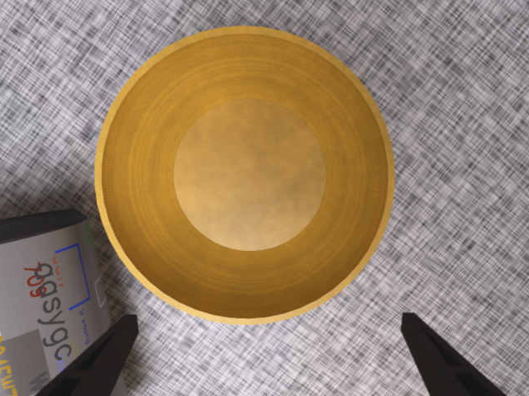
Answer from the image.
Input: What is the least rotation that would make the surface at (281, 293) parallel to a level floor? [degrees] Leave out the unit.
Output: 63
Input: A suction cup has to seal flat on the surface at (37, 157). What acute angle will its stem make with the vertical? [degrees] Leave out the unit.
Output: 0
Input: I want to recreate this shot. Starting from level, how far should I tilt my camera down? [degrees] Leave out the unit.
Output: 83
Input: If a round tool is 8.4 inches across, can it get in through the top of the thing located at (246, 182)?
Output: no
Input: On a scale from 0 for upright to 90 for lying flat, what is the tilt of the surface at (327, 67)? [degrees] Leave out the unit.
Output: 15
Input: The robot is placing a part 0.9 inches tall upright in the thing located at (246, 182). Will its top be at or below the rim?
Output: yes
